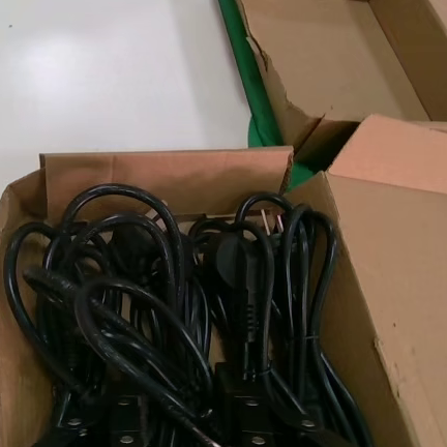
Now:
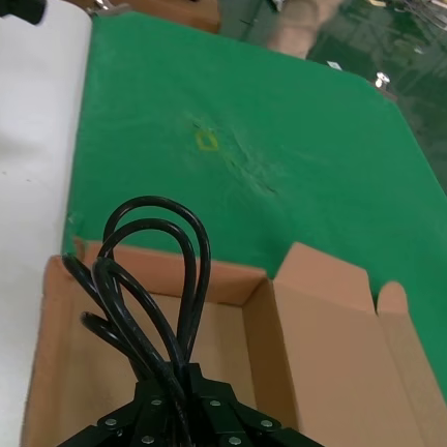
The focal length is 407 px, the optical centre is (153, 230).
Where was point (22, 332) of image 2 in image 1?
[203, 19]
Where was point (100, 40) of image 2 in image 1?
out of view
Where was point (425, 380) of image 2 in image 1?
out of view
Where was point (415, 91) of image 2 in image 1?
out of view
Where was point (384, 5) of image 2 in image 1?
out of view
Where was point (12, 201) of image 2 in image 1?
out of view
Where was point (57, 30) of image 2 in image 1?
out of view
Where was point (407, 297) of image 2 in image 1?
out of view
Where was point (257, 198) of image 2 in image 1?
out of view
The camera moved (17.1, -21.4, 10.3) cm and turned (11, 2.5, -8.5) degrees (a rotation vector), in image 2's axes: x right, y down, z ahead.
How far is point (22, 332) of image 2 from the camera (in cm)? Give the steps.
Same point in image 1: (203, 19)
Lens distortion: small
With the camera's turn undone = (203, 19) rotated by (-11, -2.5, 8.5) degrees = (205, 118)
Parallax in y = 118 - 332 = -214 px
Pixels from centre = 118 - 230 = -112 px
Depth = (focal length × move down - pixels from centre × move ahead) / parallax = (407 × (-21.4) - (-112) × 10.3) / (-214) = (-8709.8 - (-1153.6)) / (-214) = -7556.2 / (-214) = 35.3 cm
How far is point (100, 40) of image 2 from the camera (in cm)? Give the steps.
Same point in image 1: out of view, so can't triangulate
Depth ≈ 61.9 cm
